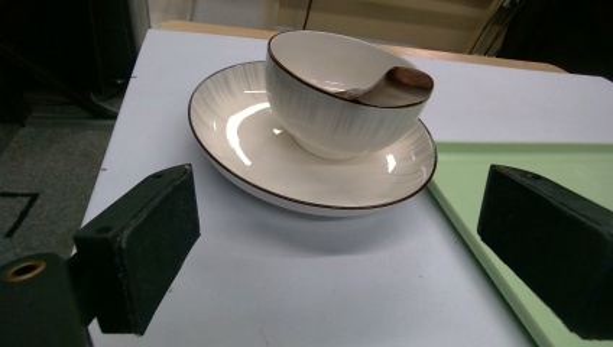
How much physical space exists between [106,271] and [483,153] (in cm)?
31.4

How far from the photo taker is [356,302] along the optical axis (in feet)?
0.55

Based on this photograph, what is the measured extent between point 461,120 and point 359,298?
263 mm

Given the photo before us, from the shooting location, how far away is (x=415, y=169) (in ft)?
0.74

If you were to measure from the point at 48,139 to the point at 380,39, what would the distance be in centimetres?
149.5

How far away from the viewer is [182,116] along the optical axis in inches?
10.16

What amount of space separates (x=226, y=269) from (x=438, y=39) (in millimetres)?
1815

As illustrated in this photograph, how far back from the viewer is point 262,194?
0.560 feet

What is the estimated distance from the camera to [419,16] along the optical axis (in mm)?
1543

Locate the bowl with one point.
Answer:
(343,94)

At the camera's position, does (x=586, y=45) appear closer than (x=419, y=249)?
No

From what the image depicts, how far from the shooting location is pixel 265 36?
1.535ft

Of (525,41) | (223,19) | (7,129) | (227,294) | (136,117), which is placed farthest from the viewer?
(223,19)

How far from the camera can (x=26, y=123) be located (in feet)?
3.73

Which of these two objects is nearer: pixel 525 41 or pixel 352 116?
pixel 352 116

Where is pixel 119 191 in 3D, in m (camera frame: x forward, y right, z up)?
(0.190, -0.114, -0.011)

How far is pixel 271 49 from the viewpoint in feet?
0.65

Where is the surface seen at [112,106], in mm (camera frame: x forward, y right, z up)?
(1193, -745, 258)
